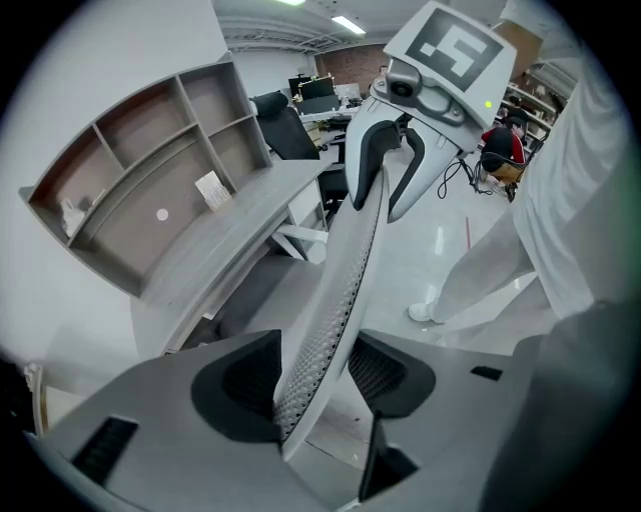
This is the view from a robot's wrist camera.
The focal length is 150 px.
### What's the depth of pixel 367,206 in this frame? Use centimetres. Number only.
13.6

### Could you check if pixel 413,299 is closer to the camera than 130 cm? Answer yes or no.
yes

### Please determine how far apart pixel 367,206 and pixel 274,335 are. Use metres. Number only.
0.136

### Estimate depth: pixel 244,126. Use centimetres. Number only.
57.9

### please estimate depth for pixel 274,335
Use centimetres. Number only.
9.9

